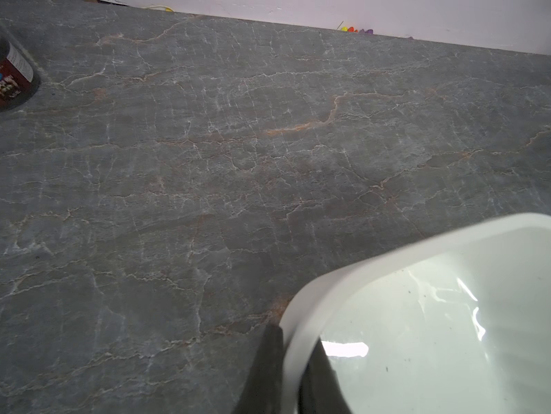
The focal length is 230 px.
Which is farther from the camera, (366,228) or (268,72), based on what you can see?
(268,72)

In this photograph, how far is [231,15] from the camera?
33.9 cm

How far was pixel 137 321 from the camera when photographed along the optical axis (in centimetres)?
17.6

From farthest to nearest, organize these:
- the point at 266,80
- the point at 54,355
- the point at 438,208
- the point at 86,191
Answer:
1. the point at 266,80
2. the point at 438,208
3. the point at 86,191
4. the point at 54,355

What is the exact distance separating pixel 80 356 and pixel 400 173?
0.313m

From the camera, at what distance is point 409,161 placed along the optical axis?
255mm

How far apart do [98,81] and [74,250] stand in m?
0.183

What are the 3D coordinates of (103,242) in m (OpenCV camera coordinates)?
(-0.142, 0.027, 0.197)

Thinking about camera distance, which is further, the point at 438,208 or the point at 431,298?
the point at 438,208

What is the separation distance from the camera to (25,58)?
0.885ft

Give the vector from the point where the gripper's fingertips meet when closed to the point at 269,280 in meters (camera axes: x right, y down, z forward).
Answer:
(-0.008, 0.008, 0.098)

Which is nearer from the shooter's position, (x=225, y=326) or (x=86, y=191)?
(x=225, y=326)

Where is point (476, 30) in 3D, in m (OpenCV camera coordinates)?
(0.325, -0.266, 0.358)

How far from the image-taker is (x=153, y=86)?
0.269 m

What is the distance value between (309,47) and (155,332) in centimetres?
35.8

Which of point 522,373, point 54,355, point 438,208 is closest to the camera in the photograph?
point 522,373

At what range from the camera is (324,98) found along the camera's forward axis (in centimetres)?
28.3

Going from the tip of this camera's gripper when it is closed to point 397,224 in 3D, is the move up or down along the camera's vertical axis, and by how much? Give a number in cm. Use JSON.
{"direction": "up", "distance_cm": 3.3}

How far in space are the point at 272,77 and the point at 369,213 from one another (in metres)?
0.196

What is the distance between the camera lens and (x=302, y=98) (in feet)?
0.922

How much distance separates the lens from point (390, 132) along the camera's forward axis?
0.887ft

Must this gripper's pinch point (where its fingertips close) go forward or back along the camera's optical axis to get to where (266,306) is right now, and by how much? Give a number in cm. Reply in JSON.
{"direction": "forward", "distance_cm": 9.0}

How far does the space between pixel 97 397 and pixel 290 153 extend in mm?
234

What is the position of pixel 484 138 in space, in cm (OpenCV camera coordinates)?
(26.3, -8.1, 28.1)

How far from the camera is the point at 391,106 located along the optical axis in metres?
0.289

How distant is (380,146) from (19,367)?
0.348 metres

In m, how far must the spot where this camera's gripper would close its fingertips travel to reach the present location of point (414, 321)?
0.104
